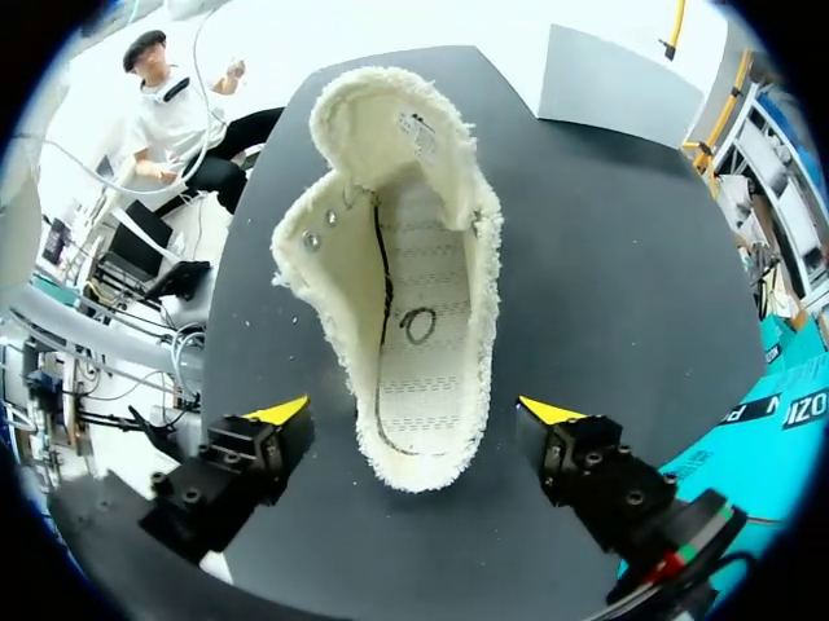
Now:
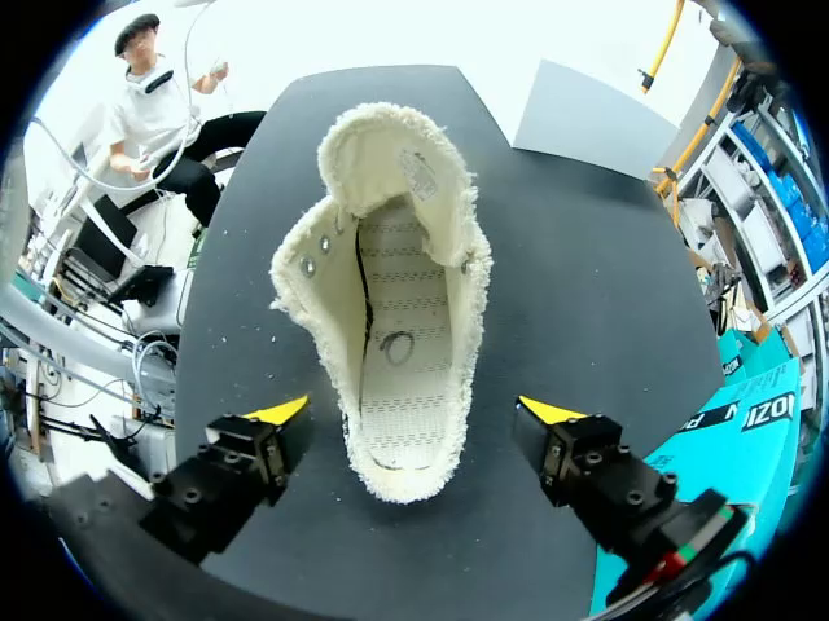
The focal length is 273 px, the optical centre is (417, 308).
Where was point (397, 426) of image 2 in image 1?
[415, 408]
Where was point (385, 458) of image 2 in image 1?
[402, 442]
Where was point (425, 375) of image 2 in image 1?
[447, 354]
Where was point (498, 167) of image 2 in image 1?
[522, 138]
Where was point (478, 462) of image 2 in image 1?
[503, 449]
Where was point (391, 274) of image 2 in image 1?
[412, 249]
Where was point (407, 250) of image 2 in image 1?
[428, 223]
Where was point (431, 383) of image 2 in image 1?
[453, 362]
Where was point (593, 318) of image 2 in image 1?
[631, 294]
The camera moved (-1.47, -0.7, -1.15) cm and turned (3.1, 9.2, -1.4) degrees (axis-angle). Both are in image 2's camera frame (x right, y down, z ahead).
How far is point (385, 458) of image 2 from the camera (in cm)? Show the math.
Match in image 1: (402, 442)
Lens distortion: too large to triangulate
Estimated depth ≈ 15.5 cm
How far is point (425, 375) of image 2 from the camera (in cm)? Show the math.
Match in image 1: (447, 354)
Lens distortion: small
With the camera's turn undone = (447, 354) rotated by (-3.1, -9.2, 1.4) degrees = (402, 369)
Disparity in x = 402 - 425 = -23 px
Pixels from centre = 402 - 417 = -15 px
Depth = (focal length × move right - pixels from centre × move ahead) / disparity = (273 × (-1.47) - (-15) × (-1.15)) / (-23) = (-401.31 - 17.25) / (-23) = -418.56 / (-23) = 18.2 cm
